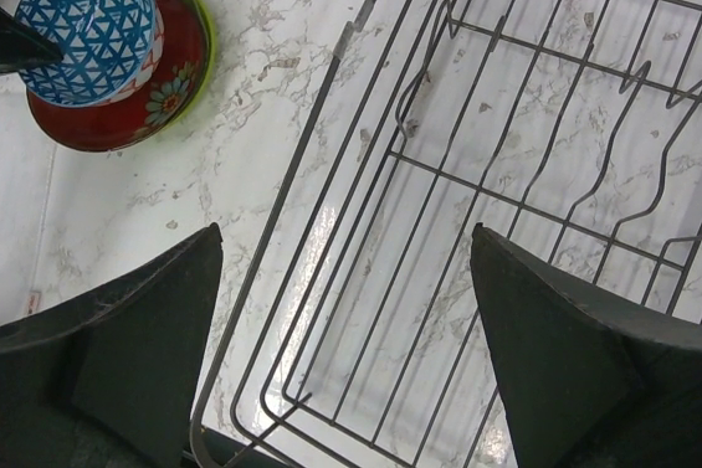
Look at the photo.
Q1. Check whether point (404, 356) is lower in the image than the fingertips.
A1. Yes

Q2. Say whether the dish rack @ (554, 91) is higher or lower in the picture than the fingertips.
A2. Higher

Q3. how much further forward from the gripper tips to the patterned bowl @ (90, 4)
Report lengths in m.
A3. 0.246 metres

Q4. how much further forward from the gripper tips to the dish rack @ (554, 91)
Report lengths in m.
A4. 0.195 metres

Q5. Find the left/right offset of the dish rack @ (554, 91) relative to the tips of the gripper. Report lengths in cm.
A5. Right 15.3 centimetres

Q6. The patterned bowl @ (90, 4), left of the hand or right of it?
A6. Left

